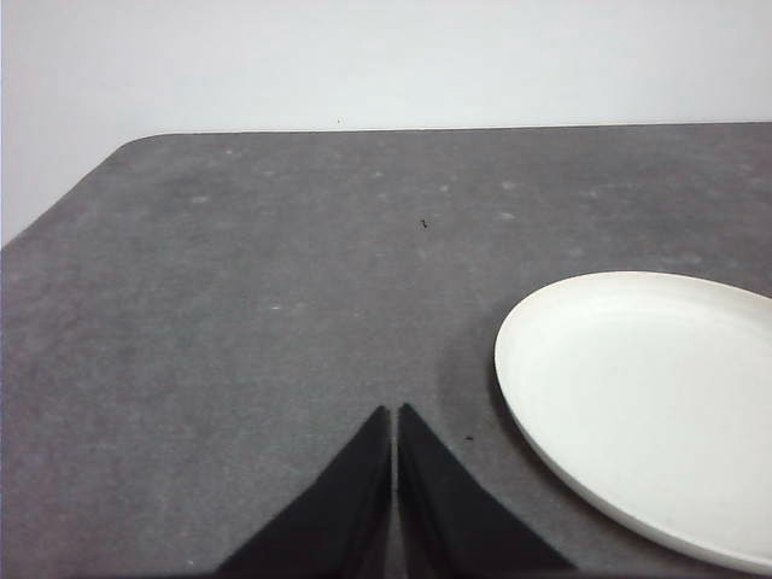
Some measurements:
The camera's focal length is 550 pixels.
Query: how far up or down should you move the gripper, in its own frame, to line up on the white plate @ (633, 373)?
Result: down 8 cm
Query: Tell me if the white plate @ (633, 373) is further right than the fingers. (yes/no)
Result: yes
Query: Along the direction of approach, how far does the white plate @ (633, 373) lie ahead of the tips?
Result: 17 cm
